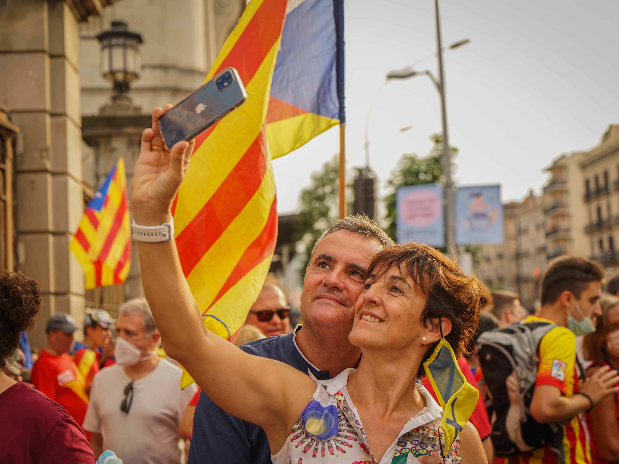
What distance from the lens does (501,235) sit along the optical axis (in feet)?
54.0

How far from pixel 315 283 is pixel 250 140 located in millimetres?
842

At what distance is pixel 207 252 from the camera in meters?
3.07

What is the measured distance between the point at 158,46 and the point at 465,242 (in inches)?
358

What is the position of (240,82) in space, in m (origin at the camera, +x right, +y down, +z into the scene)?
(-0.21, -0.45, 2.03)

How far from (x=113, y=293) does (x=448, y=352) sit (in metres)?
9.75

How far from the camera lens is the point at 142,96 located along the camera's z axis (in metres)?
16.7

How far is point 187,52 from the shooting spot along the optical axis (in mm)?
16934

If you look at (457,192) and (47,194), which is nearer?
(47,194)

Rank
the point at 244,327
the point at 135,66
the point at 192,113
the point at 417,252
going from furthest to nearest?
the point at 135,66 → the point at 244,327 → the point at 417,252 → the point at 192,113

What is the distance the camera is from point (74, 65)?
850cm

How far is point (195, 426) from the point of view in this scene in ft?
8.48

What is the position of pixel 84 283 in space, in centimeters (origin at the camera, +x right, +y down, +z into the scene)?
(-317, 73, 951)

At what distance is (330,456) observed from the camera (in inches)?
85.2

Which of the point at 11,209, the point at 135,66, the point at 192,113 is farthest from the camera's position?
the point at 135,66

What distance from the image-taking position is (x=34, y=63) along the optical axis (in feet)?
25.9

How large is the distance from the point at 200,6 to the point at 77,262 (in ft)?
35.6

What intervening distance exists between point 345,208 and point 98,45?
15.1 m

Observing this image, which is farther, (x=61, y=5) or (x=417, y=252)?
(x=61, y=5)

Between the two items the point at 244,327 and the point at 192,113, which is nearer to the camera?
the point at 192,113

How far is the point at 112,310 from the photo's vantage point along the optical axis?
11.2 m

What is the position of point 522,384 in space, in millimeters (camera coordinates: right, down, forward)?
(1334, 957, 4183)

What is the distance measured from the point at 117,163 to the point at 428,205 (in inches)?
407
